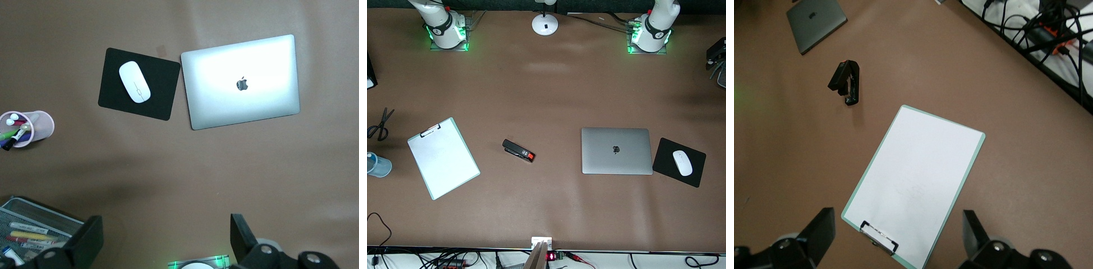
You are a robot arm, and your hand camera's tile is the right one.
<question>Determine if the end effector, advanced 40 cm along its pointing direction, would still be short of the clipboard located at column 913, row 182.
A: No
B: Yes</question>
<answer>A: No</answer>
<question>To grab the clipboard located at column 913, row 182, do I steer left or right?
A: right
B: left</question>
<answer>A: right</answer>
